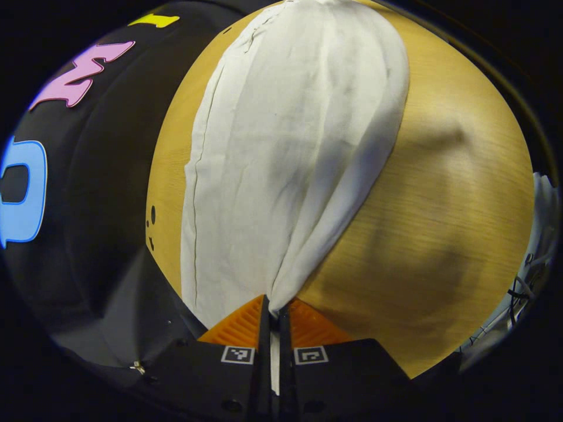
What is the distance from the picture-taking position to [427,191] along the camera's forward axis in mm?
78

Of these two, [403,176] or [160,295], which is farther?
[160,295]

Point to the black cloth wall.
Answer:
(91, 189)

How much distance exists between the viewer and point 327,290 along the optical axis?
0.115 m

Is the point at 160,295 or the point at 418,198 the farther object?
the point at 160,295

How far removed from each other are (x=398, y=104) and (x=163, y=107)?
65.9 centimetres

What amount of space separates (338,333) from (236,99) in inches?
10.75

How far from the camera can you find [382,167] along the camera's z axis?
9.4cm

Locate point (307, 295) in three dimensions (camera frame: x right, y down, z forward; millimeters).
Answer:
(19, 71, 125)

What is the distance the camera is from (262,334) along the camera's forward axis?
0.080 meters

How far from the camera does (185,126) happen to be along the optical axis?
1.008 ft

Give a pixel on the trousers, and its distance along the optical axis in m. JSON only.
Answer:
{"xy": [282, 146], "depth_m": 0.137}

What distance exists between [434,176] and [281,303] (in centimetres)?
13.8

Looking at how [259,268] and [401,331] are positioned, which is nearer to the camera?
[401,331]

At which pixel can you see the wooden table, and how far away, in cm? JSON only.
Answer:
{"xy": [429, 223], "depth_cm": 7.7}

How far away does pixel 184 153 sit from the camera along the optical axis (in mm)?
289

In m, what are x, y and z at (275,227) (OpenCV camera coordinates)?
(-0.004, 0.014, 0.141)

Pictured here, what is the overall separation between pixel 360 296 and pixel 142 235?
661mm

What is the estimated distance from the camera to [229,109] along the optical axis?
199mm

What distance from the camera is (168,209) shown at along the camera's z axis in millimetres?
327
